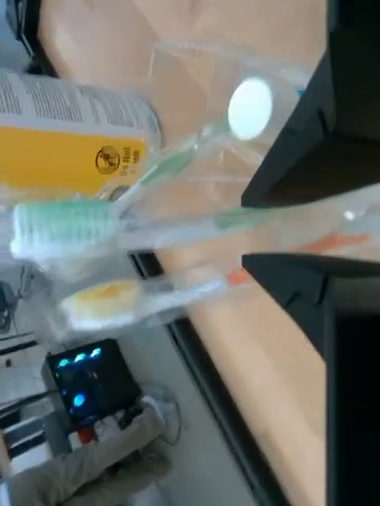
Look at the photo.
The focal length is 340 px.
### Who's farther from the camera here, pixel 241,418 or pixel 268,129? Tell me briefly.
I'd go with pixel 241,418.

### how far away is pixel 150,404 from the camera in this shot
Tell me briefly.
Roughly 215.0cm.

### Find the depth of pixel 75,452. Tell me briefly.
It's 176.8cm away.

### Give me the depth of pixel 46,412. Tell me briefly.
Estimated at 229.0cm.

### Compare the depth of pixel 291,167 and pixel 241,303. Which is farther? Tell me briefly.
Pixel 241,303, by depth.

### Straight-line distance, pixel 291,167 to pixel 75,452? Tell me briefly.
210.7cm

